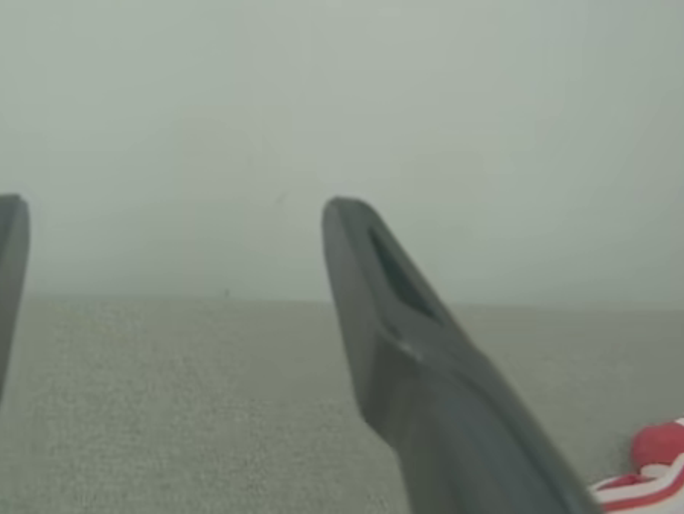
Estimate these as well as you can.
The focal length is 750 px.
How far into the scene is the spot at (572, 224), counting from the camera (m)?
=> 0.78
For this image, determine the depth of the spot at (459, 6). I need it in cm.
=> 62
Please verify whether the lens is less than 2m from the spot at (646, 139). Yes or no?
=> Yes.
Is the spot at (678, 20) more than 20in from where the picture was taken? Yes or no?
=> Yes.
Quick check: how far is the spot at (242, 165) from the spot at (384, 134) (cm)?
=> 12
